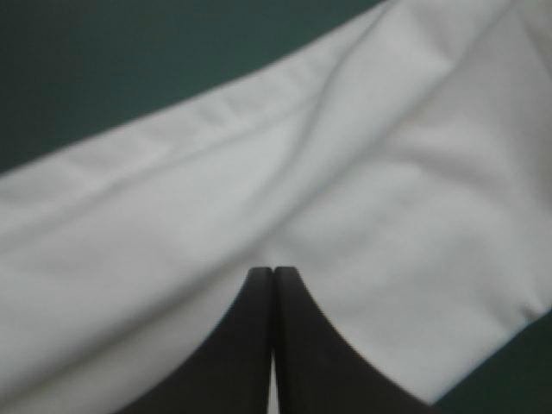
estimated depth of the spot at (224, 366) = 71mm.
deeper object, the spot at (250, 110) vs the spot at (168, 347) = The spot at (250, 110).
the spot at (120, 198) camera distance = 174mm.
